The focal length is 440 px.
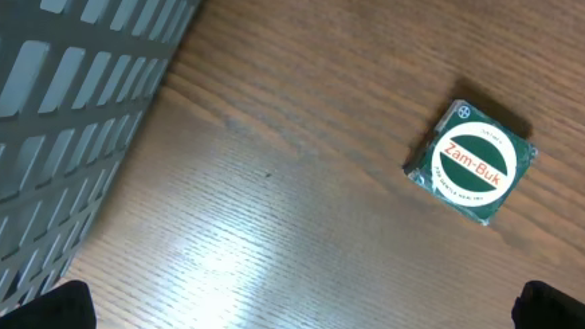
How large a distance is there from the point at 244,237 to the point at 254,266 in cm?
2.4

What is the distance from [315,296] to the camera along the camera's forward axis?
1.094ft

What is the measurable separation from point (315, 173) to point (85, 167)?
15.3 cm

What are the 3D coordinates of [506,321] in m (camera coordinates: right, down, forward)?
(0.160, 0.117, 0.324)

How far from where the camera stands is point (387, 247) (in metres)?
0.324

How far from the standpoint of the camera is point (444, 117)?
28.8 cm

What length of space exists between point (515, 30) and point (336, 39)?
125 millimetres

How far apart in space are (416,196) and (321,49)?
0.127 m

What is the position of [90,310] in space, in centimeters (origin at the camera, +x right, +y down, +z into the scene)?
(-4.6, 3.3, 10.1)

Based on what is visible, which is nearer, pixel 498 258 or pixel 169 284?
pixel 498 258

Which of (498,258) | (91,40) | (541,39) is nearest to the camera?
(91,40)

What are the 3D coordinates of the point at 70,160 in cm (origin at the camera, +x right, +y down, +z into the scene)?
(-11.1, -0.2, 21.8)

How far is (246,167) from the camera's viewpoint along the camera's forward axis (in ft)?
1.065

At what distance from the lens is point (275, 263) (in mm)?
333

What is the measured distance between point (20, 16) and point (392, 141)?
24.2 cm

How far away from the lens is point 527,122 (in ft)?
0.995

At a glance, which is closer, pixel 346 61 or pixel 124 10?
pixel 124 10

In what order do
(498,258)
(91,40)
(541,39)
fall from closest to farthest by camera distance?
1. (91,40)
2. (541,39)
3. (498,258)

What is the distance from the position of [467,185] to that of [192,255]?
20.7cm

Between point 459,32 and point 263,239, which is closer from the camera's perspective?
point 459,32

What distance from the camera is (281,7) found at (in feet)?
1.008

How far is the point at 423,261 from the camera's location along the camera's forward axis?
32.3cm

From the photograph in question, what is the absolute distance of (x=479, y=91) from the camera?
0.303 meters
